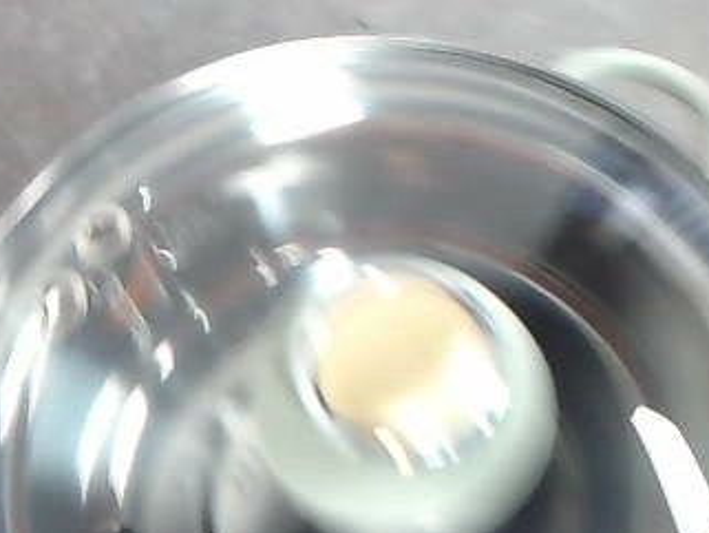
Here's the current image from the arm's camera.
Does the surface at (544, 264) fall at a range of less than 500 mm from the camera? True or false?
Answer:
true
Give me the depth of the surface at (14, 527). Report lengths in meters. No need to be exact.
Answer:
0.28 m
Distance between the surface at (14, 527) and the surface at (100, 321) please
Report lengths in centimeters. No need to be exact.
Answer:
6 cm
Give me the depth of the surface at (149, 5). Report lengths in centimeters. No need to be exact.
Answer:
49 cm
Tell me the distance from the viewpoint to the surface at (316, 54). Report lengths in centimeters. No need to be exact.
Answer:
32 cm
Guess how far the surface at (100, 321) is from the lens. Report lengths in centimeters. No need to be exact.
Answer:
31 cm
